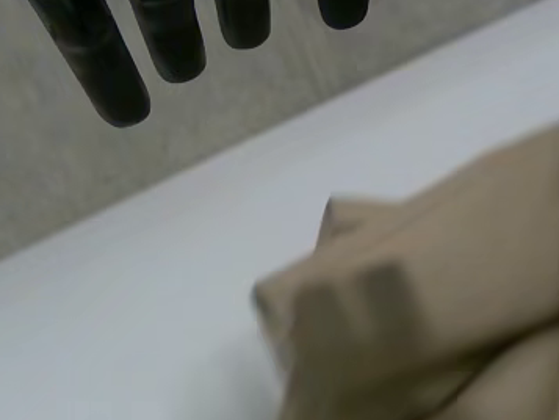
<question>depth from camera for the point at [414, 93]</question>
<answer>66.5 cm.</answer>
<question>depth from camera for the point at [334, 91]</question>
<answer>76.0 cm.</answer>
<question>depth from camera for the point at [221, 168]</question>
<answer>70.7 cm.</answer>
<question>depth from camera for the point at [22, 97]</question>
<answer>68.1 cm.</answer>
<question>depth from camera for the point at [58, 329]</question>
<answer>54.4 cm.</answer>
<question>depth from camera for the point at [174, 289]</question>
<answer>53.9 cm.</answer>
